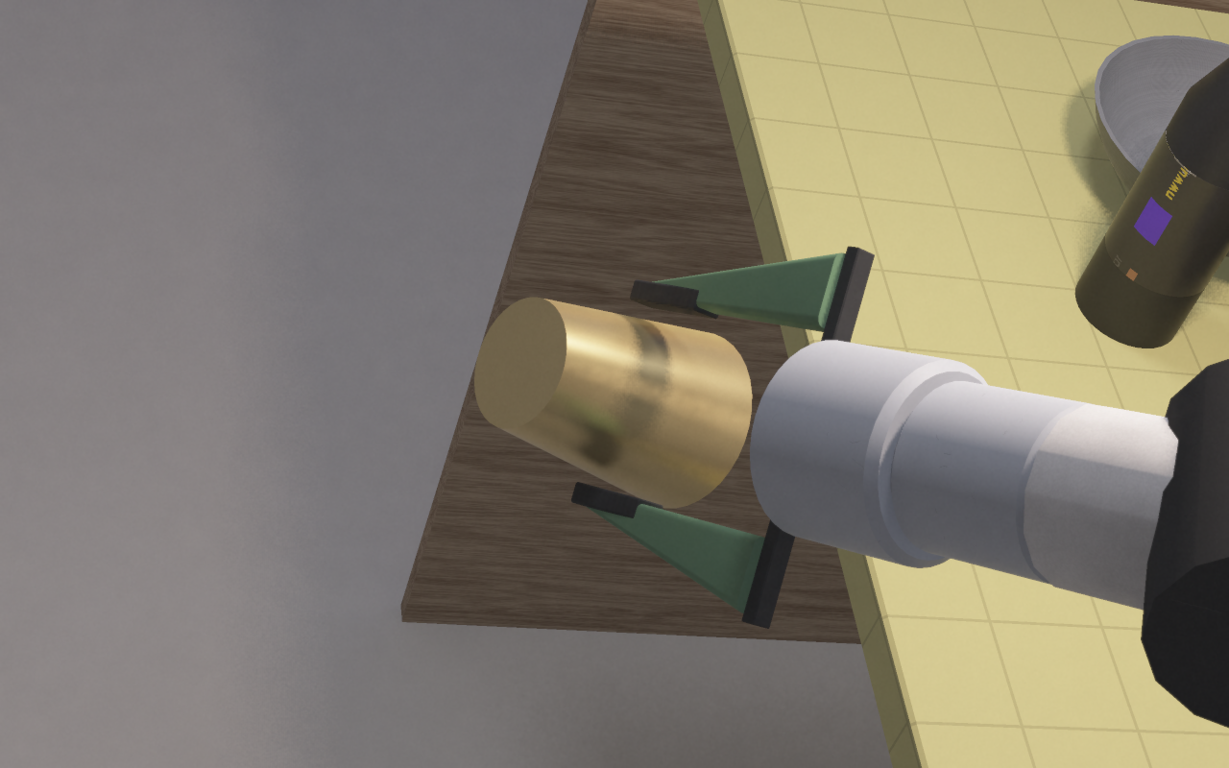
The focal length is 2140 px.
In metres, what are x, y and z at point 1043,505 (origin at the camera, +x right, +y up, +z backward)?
(0.125, -0.035, -0.626)

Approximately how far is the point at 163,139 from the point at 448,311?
0.39 m

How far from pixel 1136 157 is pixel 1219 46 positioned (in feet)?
0.31

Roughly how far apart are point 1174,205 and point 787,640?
1.11 metres

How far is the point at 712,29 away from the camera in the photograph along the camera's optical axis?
1291mm

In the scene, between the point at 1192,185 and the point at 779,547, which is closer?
the point at 779,547

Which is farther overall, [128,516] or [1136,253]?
[128,516]

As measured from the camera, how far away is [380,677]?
1986 mm

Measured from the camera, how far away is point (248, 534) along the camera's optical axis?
2059 millimetres

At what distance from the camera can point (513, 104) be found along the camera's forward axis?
2.61 meters

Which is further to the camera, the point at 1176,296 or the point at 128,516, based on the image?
the point at 128,516

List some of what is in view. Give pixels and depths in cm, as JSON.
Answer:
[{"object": "cup", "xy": [617, 396], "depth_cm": 78.3}]

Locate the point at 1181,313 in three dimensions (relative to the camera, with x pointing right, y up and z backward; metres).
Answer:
(0.303, 0.038, -1.148)

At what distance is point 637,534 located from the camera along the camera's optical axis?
0.78m

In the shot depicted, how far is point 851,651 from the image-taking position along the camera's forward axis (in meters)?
2.15

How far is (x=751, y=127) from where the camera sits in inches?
47.63

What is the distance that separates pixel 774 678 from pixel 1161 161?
1.09 m

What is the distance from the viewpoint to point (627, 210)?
66.02 inches
